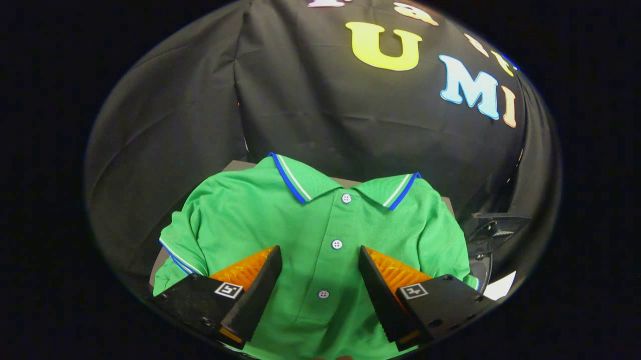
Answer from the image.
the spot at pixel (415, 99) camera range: 50.4 centimeters
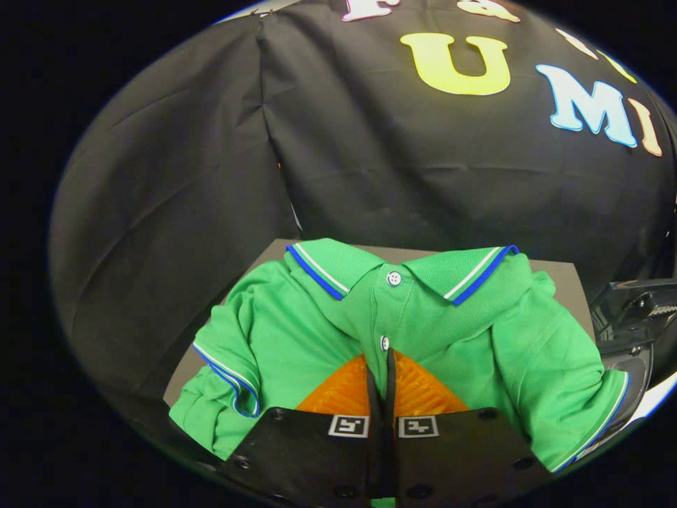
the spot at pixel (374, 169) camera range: 67.3 centimeters
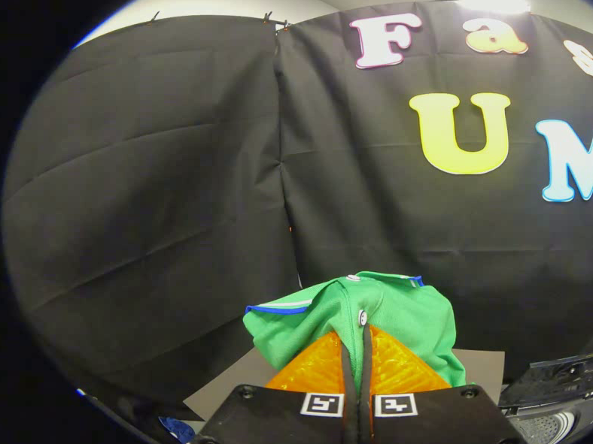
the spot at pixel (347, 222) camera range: 81.6 centimeters
